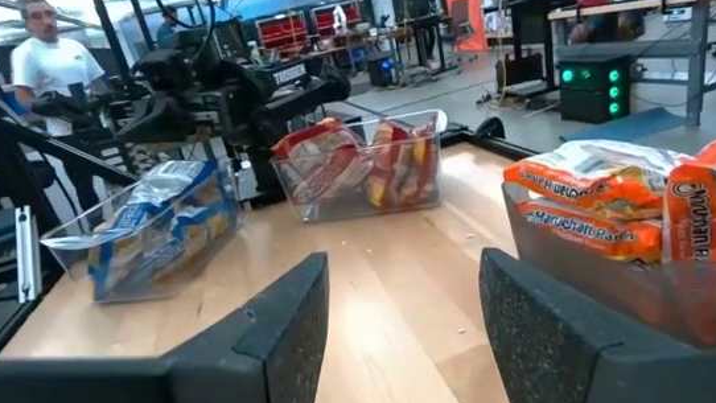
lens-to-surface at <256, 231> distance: 25 inches
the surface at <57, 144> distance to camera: 26 inches
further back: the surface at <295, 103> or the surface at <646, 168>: the surface at <295, 103>
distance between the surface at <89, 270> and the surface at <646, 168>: 22 inches
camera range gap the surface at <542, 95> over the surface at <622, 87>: 35 inches
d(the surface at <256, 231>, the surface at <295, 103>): 9 inches
